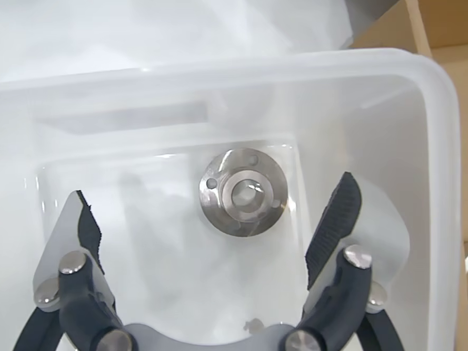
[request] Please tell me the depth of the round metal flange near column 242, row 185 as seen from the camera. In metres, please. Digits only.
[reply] 0.173
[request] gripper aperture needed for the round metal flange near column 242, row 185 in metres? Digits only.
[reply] 0.060
